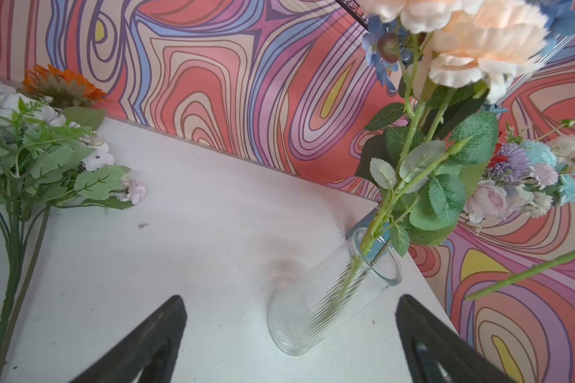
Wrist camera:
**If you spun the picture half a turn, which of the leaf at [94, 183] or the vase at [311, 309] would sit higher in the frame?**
the vase

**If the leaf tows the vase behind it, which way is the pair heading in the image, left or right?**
left

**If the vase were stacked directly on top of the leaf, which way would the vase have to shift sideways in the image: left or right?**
left

